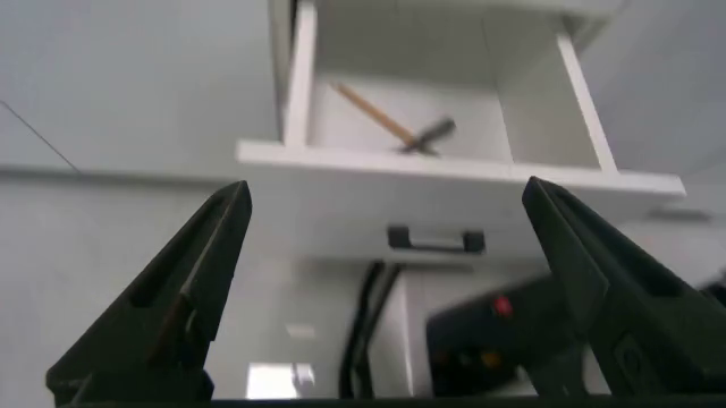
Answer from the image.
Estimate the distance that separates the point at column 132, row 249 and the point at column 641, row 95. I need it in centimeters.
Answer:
About 90.8 cm.
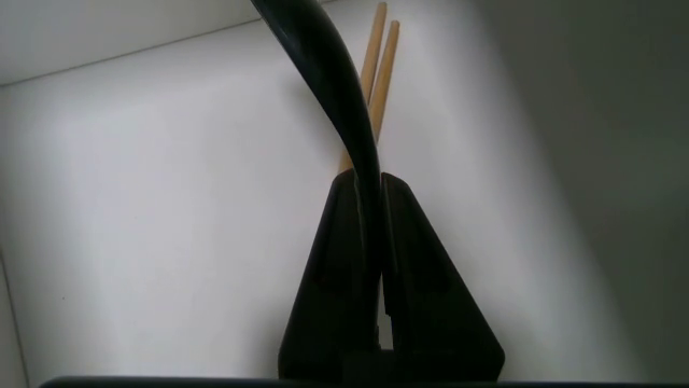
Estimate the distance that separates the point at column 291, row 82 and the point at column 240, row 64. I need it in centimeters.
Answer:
About 2.6 cm.
